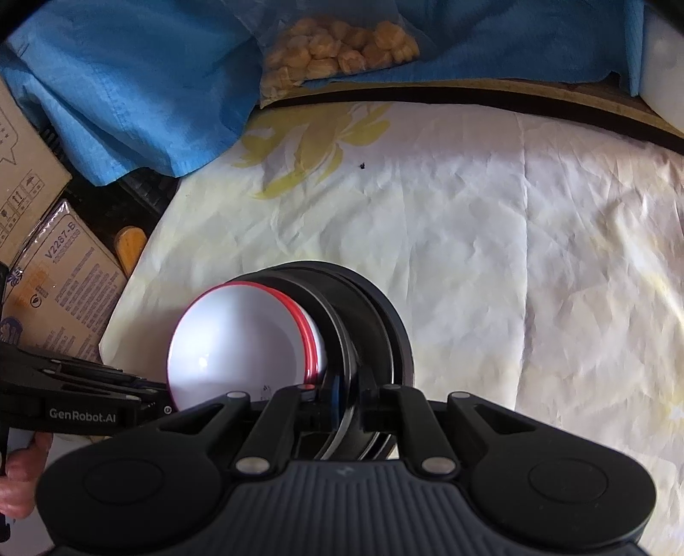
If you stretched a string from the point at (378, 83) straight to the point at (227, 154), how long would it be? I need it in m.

0.198 m

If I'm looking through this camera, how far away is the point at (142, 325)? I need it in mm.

294 mm

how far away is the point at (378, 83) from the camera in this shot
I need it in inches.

10.0 in

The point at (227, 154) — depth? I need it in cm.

33.8 cm

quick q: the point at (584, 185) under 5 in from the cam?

No

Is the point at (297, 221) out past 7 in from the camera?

Yes

